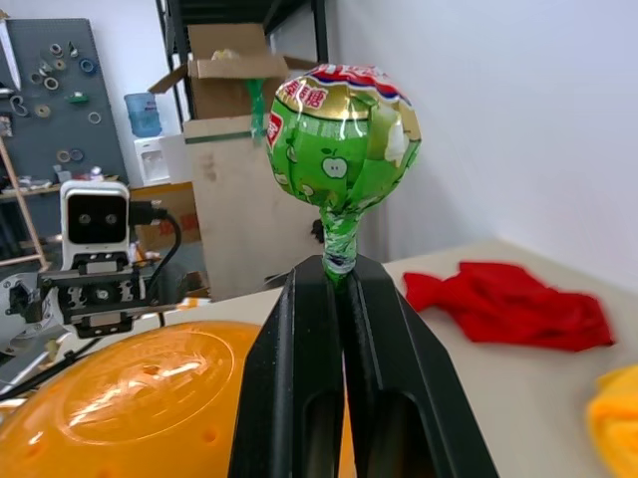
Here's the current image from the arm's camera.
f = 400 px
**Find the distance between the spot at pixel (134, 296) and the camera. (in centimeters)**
27.9 centimeters

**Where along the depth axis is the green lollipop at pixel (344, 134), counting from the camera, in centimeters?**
6.9 centimeters

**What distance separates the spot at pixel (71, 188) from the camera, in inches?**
12.0 inches

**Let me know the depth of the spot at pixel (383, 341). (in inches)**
2.6 inches

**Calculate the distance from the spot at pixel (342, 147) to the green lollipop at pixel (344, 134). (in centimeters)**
0.2 centimeters

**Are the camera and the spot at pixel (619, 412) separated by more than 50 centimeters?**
No

